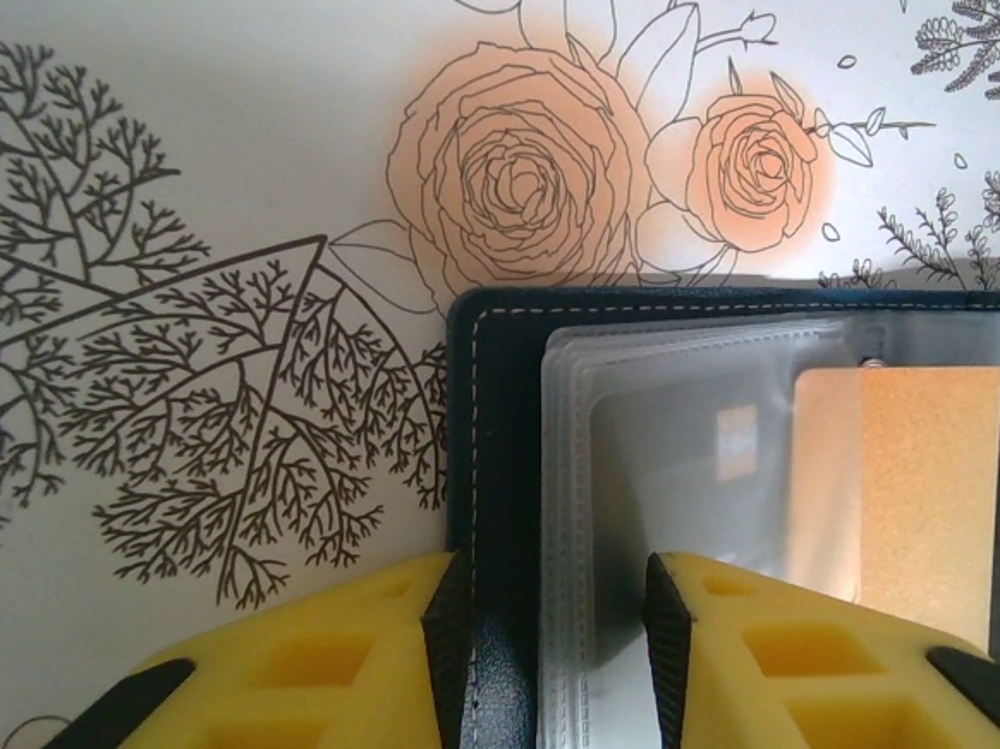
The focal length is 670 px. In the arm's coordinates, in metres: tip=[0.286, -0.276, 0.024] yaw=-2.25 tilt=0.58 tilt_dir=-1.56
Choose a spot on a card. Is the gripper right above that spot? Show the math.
Card: pixel (911, 492)
Where the gripper would land: (556, 579)
Error right in the image ≈ 0.077 m
Error up in the image ≈ 0.000 m
Image right, in the arm's axes = (cos(yaw), sin(yaw)) = (cos(-2.25), sin(-2.25)) = (-0.628, -0.778)
Image up, in the arm's axes = (-sin(yaw), cos(yaw)) = (0.778, -0.628)
Move = error right * image right + error up * image up = 0.077 * (-0.628, -0.778) + 0.000 * (0.778, -0.628) = (-0.048, -0.060) m
Target = tip + move = (0.286, -0.276) + (-0.048, -0.060) = (0.238, -0.336) m
Length of the move = sqrt((-0.048)^2 + (-0.060)^2) = 0.077 m
Lined up (within 0.02 m)? 0.077 >= 0.02, so no
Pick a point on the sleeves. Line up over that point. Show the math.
Sleeves: pixel (550, 586)
Where the gripper would land: (556, 579)
Error right in the image ≈ -0.001 m
Error up in the image ≈ -0.001 m
Image right, in the arm's axes = (cos(yaw), sin(yaw)) = (cos(-2.25), sin(-2.25)) = (-0.628, -0.778)
Image up, in the arm's axes = (-sin(yaw), cos(yaw)) = (0.778, -0.628)
Move = error right * image right + error up * image up = -0.001 * (-0.628, -0.778) + (-0.001) * (0.778, -0.628) = (0.000, 0.001) m
Target = tip + move = (0.286, -0.276) + (0.000, 0.001) = (0.286, -0.275) m
Length of the move = sqrt(0.000^2 + 0.001^2) = 0.001 m
Lined up to begin with (within 0.02 m)? 0.001 < 0.02, so yes
